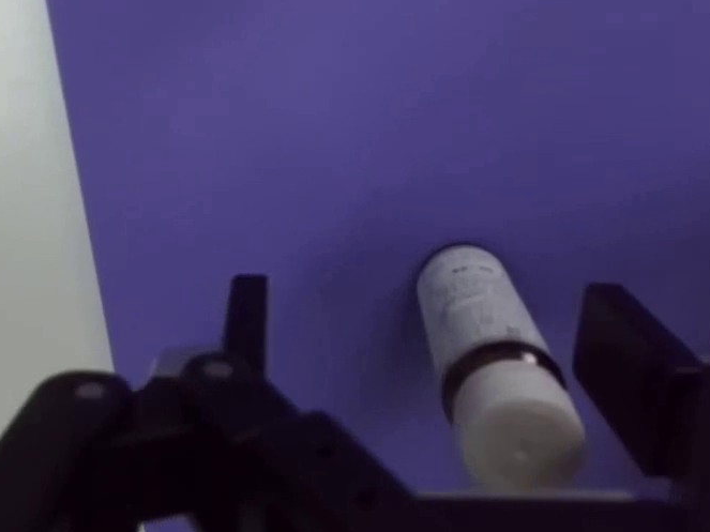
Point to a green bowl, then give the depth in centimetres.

no green bowl visible

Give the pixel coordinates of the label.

(477, 308)

